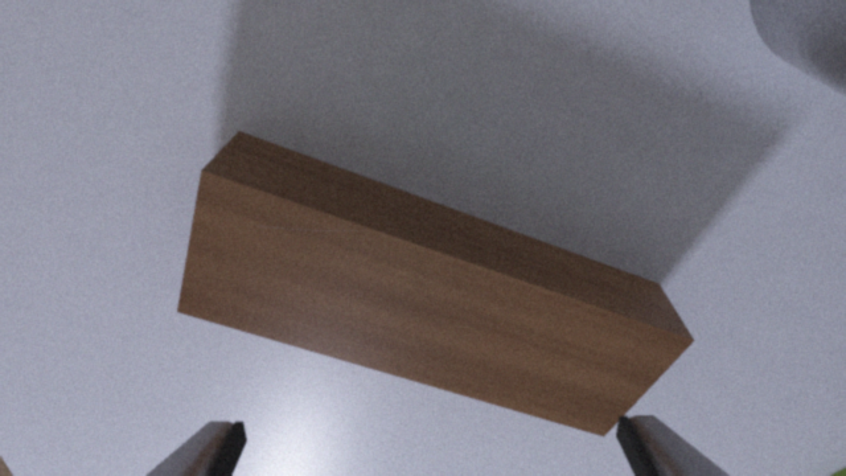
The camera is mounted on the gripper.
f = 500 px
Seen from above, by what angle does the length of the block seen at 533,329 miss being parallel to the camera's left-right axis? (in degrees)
22
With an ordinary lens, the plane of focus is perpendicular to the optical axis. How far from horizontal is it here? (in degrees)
32
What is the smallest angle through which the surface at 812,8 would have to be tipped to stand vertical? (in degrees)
5
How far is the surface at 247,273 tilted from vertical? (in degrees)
90
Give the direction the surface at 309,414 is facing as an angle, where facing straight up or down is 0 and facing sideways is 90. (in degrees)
0
